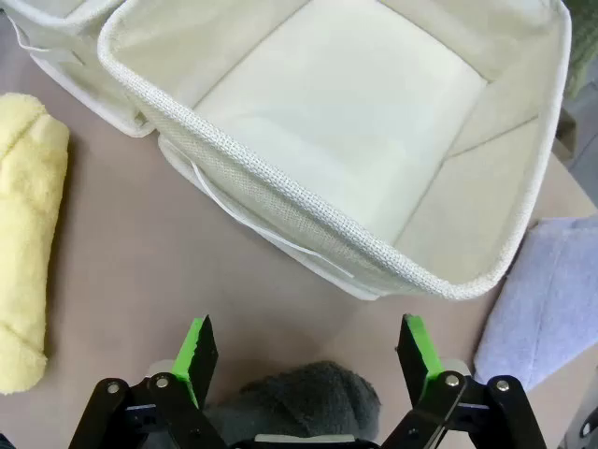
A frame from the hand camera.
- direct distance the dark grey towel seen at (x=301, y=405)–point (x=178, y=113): 6.3 inches
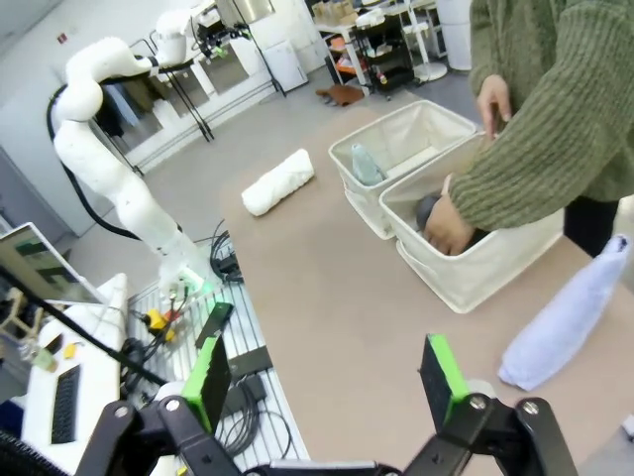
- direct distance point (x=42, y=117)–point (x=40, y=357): 152.2 inches
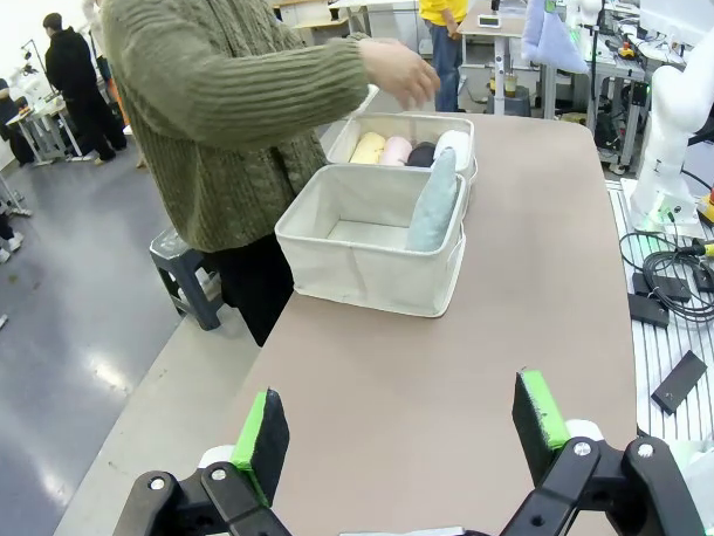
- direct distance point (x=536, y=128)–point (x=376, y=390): 34.7 inches
